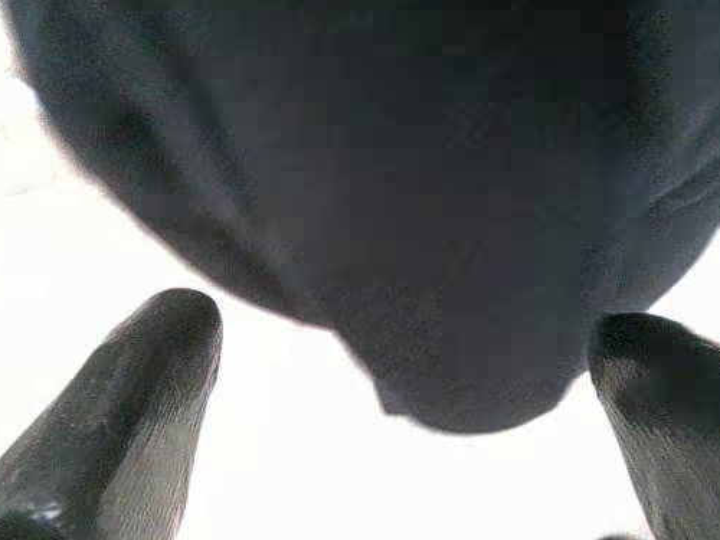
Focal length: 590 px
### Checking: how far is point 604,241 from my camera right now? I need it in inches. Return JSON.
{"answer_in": 3.6}

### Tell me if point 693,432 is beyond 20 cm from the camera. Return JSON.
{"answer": false}

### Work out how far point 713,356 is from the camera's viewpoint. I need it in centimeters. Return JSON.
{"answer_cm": 7.1}

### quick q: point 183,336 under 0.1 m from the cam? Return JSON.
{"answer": true}

